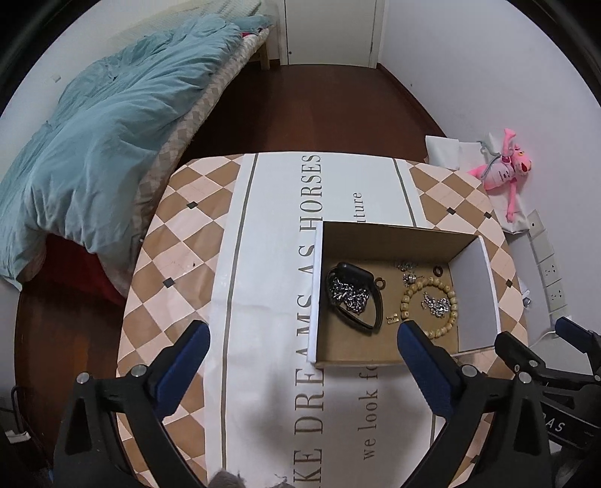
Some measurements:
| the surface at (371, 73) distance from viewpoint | 61.4 in |
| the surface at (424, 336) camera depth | 3.5 in |
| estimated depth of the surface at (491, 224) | 11.2 in |
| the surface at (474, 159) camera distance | 27.2 in |
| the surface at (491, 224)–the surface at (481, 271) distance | 6.8 in |
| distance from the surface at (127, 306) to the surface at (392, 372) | 13.0 in |
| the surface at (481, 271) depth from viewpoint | 7.3 in |
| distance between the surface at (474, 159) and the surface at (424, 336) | 38.7 in |
